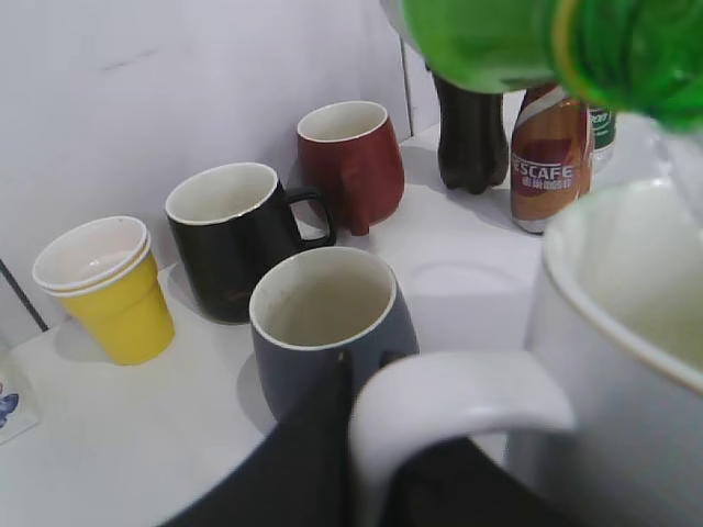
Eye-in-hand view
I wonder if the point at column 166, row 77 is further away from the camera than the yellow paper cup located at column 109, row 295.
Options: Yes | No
Yes
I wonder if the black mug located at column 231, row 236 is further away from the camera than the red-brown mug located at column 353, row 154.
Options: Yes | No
No
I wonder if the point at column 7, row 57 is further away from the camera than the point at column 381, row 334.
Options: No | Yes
Yes
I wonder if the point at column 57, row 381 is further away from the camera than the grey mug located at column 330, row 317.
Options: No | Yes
Yes
